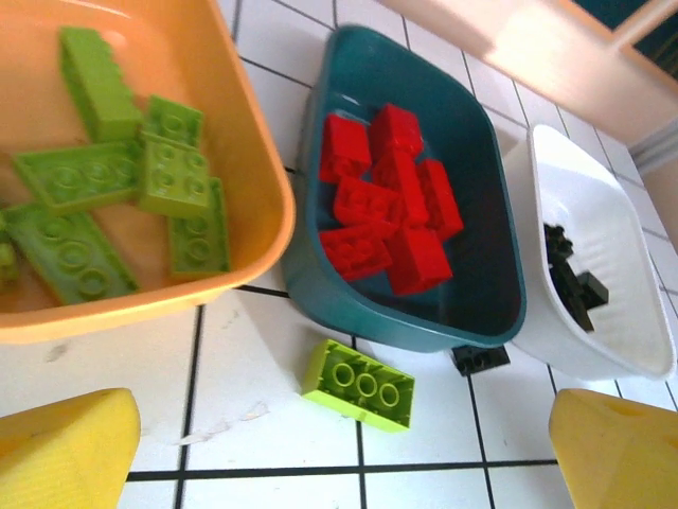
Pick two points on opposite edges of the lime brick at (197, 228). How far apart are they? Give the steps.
Real size ≈ 3.1 cm
Edges: (170, 230), (226, 226)
Size in the image = sqrt((226 - 170)^2 + (230 - 226)^2) = 56 px
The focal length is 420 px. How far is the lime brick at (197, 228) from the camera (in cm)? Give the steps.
Distance from the camera = focal length * real size / size in the image = 420 * 3.1 / 56 = 23.2 cm
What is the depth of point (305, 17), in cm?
40.9
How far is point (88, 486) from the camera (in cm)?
7.7
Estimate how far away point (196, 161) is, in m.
0.229
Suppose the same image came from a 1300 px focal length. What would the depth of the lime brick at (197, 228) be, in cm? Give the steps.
Distance from the camera = focal length * real size / size in the image = 1300 * 3.1 / 56 = 72.0 cm
